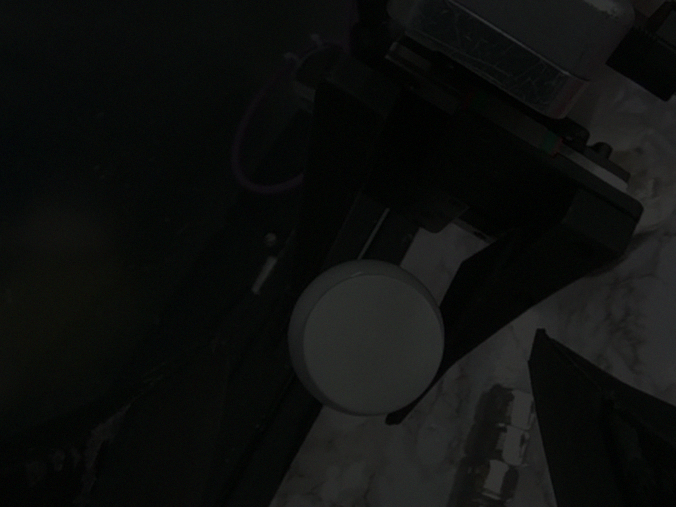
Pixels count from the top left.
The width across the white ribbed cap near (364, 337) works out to 4.3 centimeters.
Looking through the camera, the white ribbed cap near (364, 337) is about 15.6 centimeters away.
